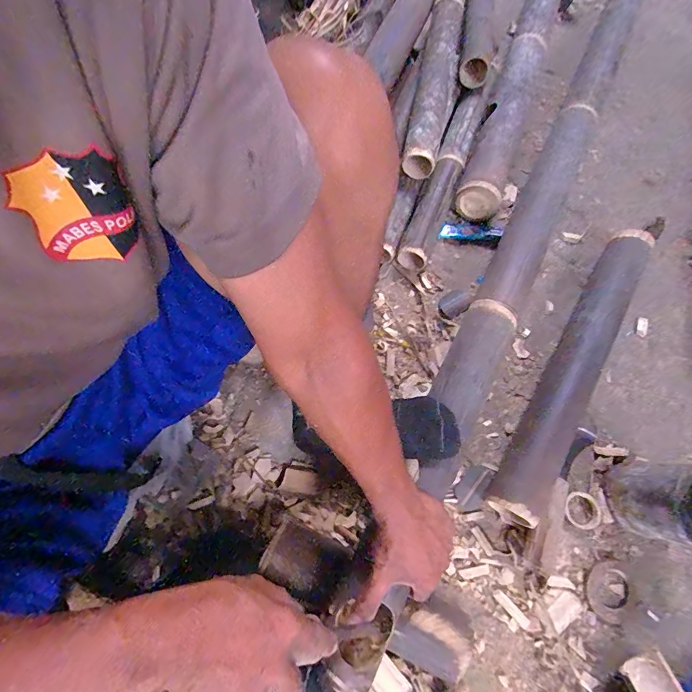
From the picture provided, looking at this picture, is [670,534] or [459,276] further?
[459,276]

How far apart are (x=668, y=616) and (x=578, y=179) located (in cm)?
81.2

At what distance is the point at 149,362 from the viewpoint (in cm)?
37.3

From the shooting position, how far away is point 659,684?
485 mm

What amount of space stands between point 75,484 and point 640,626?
2.407 feet

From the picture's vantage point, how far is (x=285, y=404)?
626 mm

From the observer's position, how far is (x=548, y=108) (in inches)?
36.35

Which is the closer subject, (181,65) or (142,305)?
(181,65)

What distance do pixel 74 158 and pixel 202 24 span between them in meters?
0.077

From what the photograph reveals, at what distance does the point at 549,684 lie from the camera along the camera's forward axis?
1.661ft

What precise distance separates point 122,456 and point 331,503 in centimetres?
29.4

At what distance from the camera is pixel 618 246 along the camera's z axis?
28.39 inches

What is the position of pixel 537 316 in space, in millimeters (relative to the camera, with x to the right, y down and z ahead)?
(366, -57, 740)

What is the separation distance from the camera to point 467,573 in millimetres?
547

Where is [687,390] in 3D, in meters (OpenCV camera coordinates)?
(0.600, 0.079, 0.679)

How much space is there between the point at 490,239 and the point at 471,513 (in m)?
0.503

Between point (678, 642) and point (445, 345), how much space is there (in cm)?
51.8

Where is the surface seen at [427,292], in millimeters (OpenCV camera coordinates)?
(152, -99, 717)

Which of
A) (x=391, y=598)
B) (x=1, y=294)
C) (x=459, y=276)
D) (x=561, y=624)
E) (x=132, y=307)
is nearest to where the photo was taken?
(x=1, y=294)

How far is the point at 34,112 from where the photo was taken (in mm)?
146

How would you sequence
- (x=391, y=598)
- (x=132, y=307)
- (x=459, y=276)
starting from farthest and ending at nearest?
(x=459, y=276) → (x=391, y=598) → (x=132, y=307)

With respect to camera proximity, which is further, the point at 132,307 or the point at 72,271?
the point at 132,307

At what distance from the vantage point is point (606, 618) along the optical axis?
0.534m
